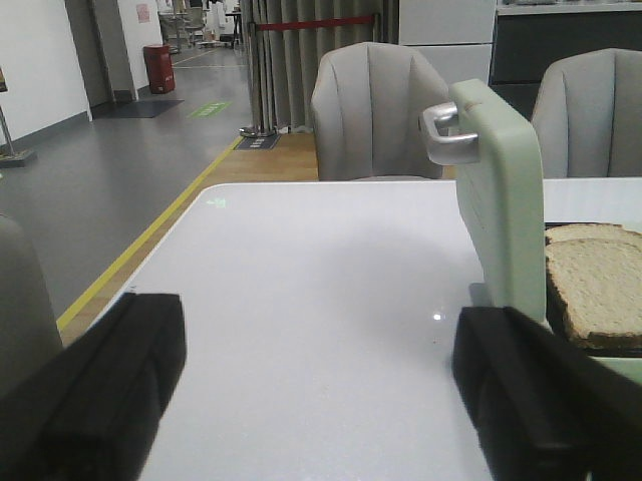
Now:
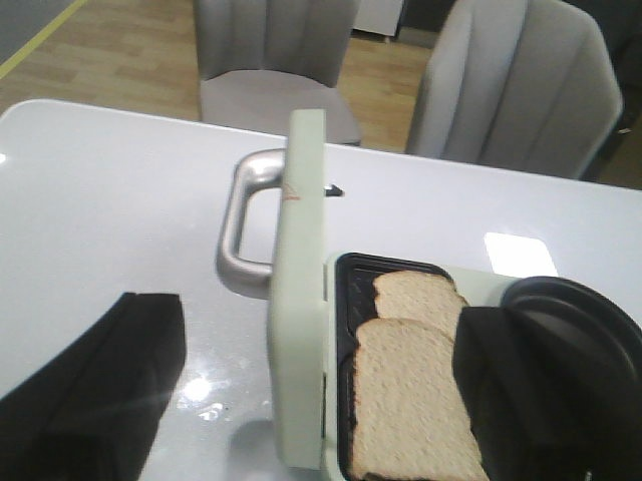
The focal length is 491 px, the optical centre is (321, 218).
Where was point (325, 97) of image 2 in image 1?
hidden
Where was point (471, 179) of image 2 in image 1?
[606, 187]
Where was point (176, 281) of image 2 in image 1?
[365, 271]
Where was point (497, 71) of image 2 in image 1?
[599, 122]
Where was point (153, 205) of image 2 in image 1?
[329, 230]
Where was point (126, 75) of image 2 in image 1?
hidden
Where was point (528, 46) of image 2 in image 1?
[623, 95]
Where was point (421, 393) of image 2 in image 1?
[621, 282]
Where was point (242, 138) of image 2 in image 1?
[385, 186]
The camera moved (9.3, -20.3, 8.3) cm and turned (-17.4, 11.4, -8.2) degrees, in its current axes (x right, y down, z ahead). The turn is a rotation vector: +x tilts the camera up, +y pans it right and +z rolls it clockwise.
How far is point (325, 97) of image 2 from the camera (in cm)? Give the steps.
Same point in image 1: hidden, so can't triangulate
Estimated depth ≈ 155.6 cm
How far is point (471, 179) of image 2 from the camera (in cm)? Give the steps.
Same point in image 1: (606, 187)
Lens distortion: small
With the camera's turn undone = (606, 187) rotated by (17.4, -11.4, 8.2) degrees = (510, 74)
Parallax in y = 74 − 179 = -105 px
Pixels from centre = 74 − 218 = -144 px
Depth = (focal length × move down − pixels from centre × move ahead) ÷ parallax = (491 × (-20.3) − (-144) × 8.3) ÷ (-105) = (-9967.3 − (-1195.2)) ÷ (-105) = -8772.1 ÷ (-105) = 83.5 cm
